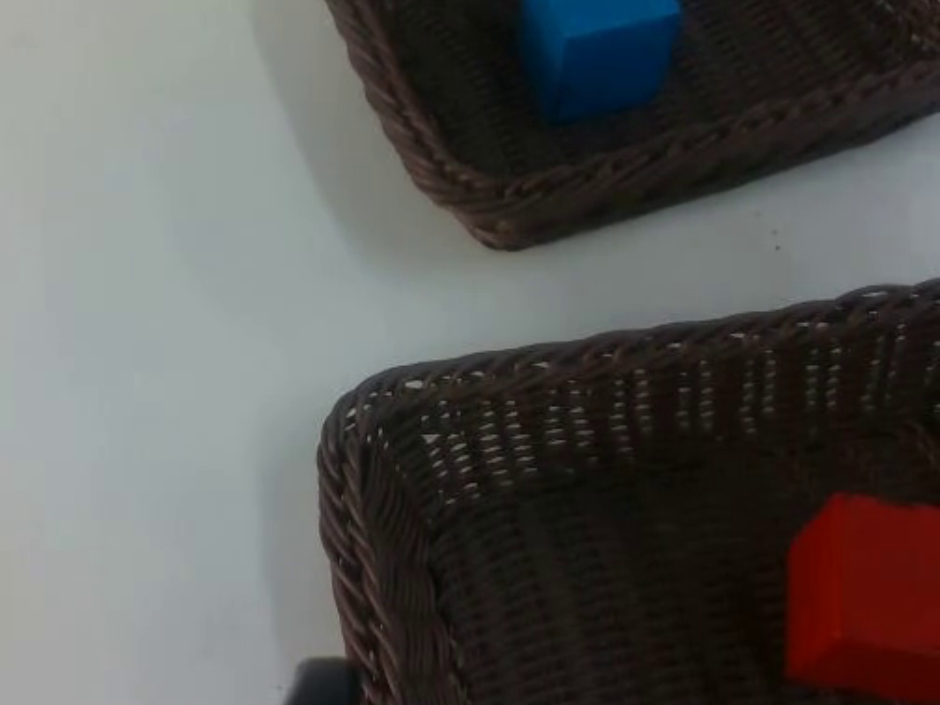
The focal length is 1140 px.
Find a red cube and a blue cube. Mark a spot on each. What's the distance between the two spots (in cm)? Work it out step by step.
Red cube: at (862, 564), depth ≈ 35.9 cm
Blue cube: at (597, 10), depth ≈ 45.9 cm
Offset across the image ≈ 21.7 cm
Depth offset = 45.9 - 35.9 = 10.0 cm
Straight-line distance = sqrt(offset across the image^2 + depth offset^2) = sqrt(21.7^2 + 10.0^2) = 23.9 cm
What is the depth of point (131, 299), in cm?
48.4
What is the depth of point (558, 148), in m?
0.496
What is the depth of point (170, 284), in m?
0.487
